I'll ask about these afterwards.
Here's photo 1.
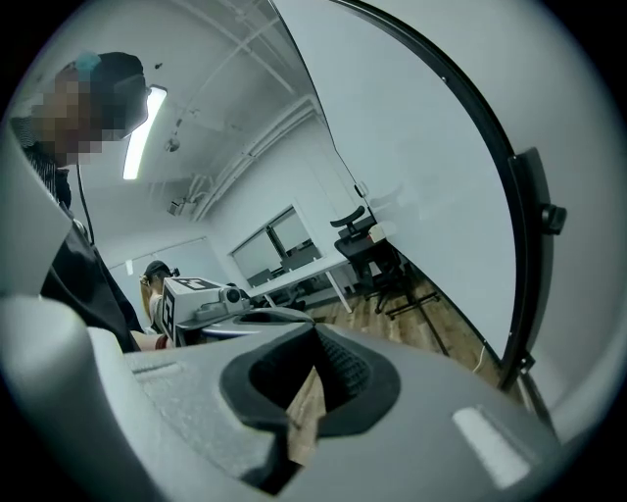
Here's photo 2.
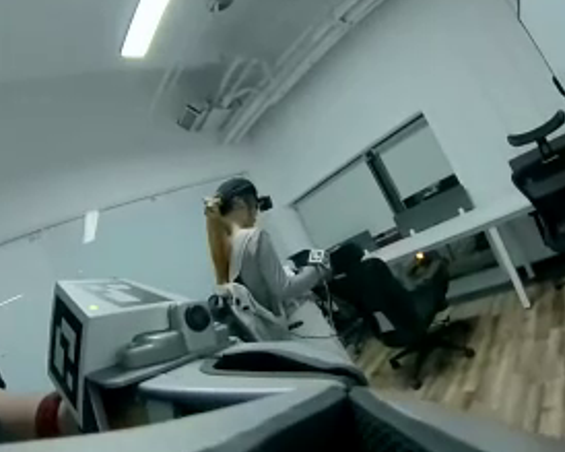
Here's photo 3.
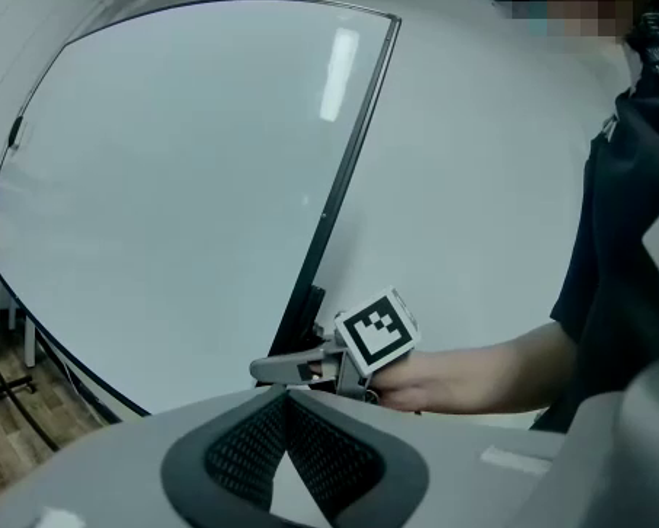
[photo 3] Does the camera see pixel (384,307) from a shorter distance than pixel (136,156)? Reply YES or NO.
YES

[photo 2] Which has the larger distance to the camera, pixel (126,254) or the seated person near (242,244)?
Pixel (126,254)

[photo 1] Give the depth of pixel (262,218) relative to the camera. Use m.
2.82 meters

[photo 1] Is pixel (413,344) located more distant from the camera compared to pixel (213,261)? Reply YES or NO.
NO

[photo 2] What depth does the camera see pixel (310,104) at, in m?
3.50 meters

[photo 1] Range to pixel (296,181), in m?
2.41 meters

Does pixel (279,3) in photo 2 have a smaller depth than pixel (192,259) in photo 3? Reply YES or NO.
NO

